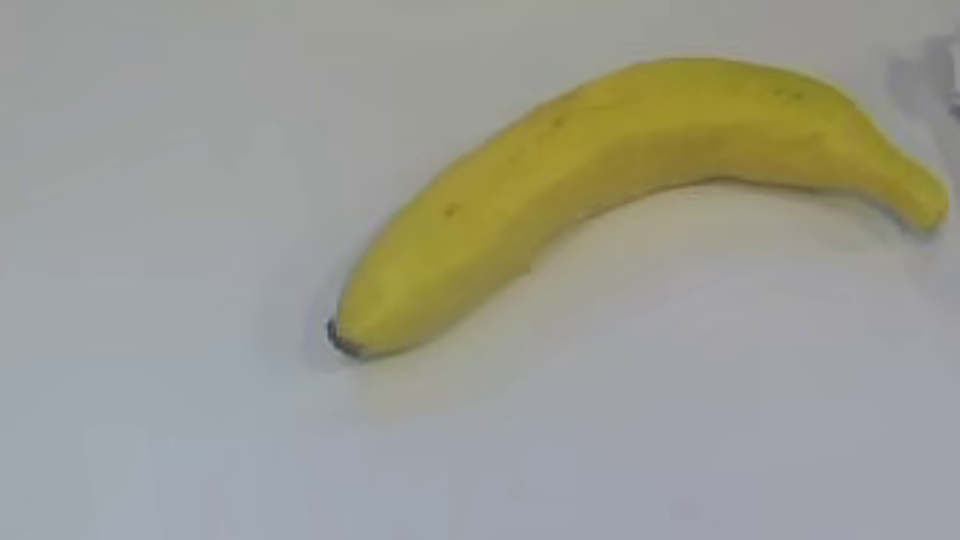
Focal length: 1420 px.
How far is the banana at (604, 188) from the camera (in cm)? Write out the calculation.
Actual size ≈ 16.7 cm
Opposite edges: (376, 241), (874, 127)
Size in the image = sqrt((874 - 376)^2 + (241 - 127)^2) = 511 px
Distance from the camera = focal length * actual size / size in the image = 1420 * 16.7 / 511 = 46.4 cm
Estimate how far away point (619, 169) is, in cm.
45.2
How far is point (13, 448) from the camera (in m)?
0.416
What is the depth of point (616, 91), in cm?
45.7
